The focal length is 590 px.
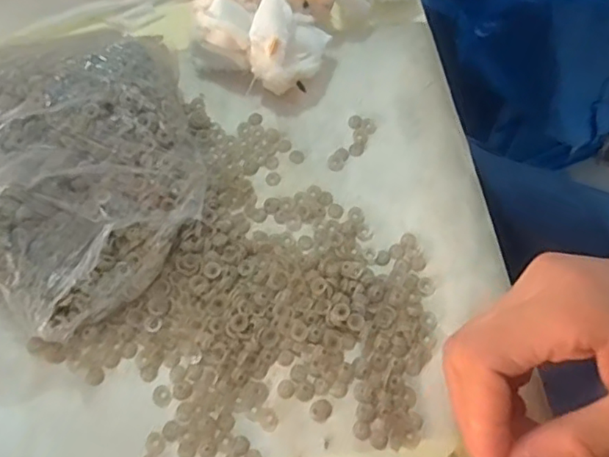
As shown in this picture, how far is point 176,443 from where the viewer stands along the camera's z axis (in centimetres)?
29.6

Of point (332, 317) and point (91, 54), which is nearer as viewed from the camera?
point (332, 317)

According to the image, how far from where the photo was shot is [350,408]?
0.296m

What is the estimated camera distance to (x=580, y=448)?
0.209m

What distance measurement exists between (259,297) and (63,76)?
0.168 metres

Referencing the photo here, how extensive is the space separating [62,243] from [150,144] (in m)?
0.073

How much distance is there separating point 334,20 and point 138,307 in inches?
9.11

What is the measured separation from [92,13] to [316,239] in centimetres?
23.1

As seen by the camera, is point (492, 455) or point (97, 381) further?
point (97, 381)

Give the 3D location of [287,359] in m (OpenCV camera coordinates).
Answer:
(-0.009, 0.067, 0.306)

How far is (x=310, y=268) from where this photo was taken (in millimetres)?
320

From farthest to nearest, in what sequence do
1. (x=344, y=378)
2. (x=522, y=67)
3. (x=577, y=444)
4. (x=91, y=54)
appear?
1. (x=522, y=67)
2. (x=91, y=54)
3. (x=344, y=378)
4. (x=577, y=444)

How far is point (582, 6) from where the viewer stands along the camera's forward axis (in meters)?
0.642

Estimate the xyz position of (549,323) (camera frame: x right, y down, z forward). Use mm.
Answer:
(86, 33, 204)

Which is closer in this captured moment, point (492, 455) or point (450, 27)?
point (492, 455)

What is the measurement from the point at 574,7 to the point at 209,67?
18.63 inches

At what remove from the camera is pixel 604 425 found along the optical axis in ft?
0.686

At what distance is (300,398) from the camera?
0.299 m

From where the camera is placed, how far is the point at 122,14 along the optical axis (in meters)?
0.406

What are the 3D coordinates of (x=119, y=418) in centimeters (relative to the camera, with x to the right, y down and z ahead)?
(-9.3, 9.5, 30.4)

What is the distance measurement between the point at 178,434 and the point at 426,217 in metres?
0.174

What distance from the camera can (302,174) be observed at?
34.9 centimetres

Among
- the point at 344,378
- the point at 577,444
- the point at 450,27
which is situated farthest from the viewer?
the point at 450,27
